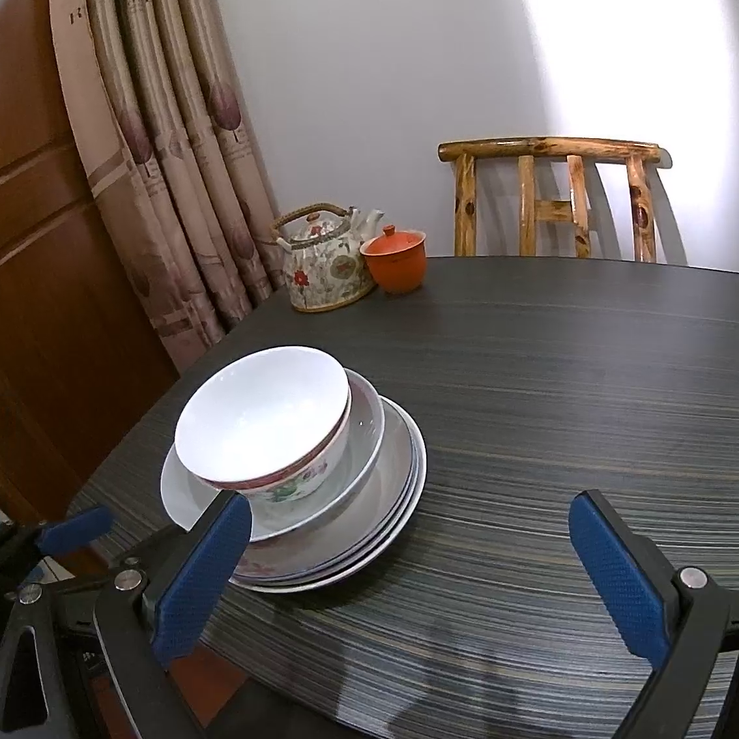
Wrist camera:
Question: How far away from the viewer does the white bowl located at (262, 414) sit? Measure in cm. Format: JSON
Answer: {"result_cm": 24.5}

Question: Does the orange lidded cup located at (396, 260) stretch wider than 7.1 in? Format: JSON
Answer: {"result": false}

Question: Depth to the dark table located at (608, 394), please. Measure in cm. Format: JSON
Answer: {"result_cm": 31.5}

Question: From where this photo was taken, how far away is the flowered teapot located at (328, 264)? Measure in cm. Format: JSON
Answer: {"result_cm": 50.6}

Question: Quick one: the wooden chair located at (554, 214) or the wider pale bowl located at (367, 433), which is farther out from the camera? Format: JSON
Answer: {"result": "wooden chair"}

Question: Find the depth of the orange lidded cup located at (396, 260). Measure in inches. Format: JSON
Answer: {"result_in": 19.2}

